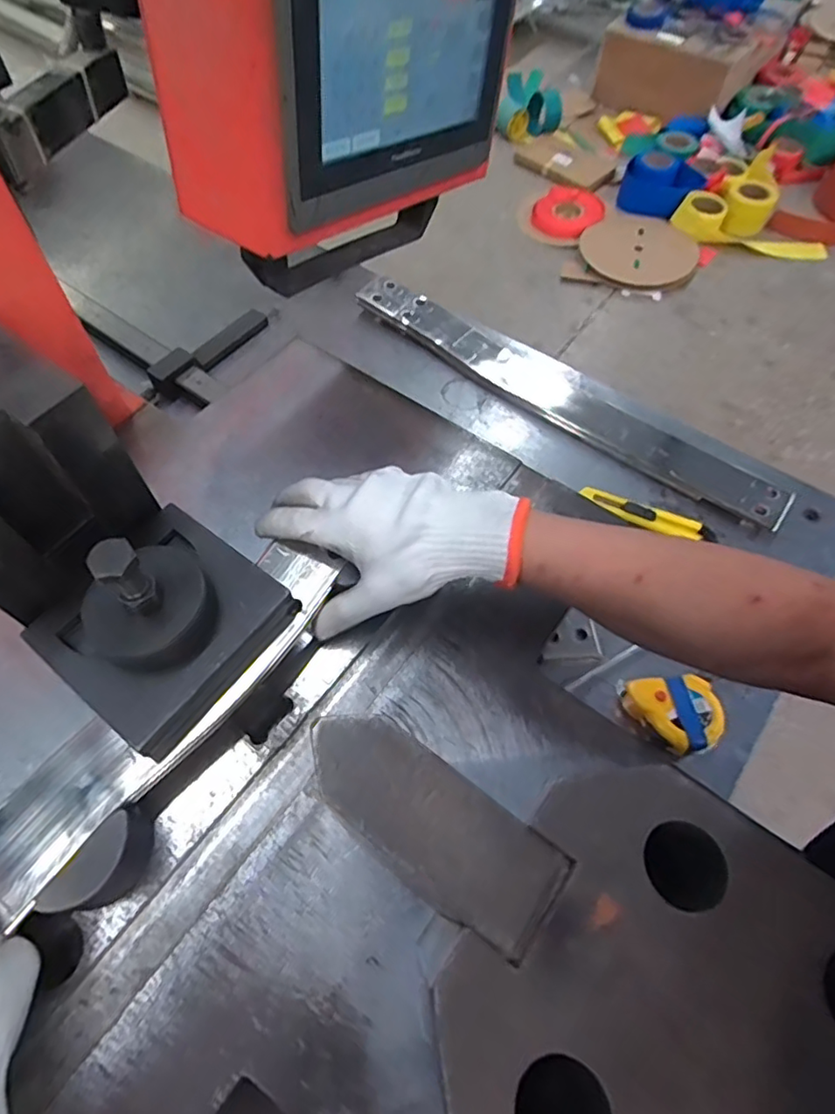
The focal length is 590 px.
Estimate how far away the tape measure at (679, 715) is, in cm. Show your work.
Edge pixels: (622, 712), (725, 712)
Actual size ≈ 9.0 cm
Apparent size = 725 − 622 = 103 px
Depth = focal length × actual size ÷ apparent size = 590 × 9.0 ÷ 103 = 51.6 cm
